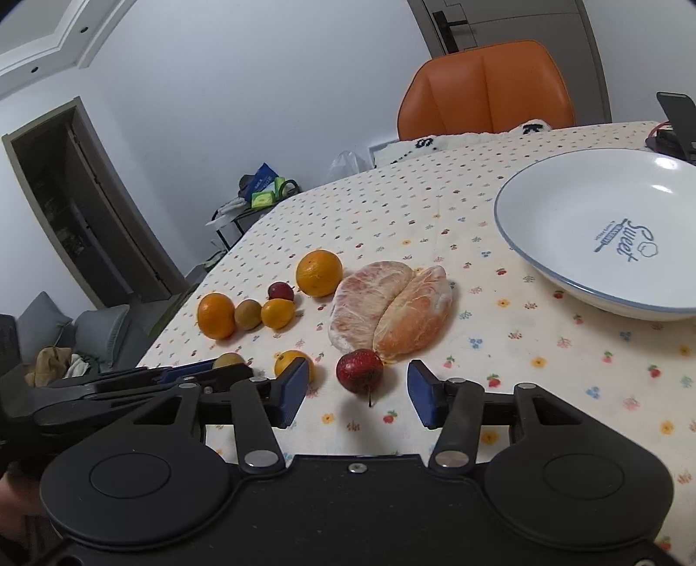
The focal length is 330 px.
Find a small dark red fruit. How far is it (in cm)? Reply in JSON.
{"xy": [361, 368], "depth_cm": 16.6}
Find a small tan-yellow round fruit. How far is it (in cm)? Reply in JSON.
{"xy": [279, 311], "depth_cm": 25.3}
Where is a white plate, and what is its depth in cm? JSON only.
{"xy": [605, 223], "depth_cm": 19.1}
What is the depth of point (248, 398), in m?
0.083
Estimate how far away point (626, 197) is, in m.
0.193
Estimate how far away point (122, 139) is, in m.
1.942
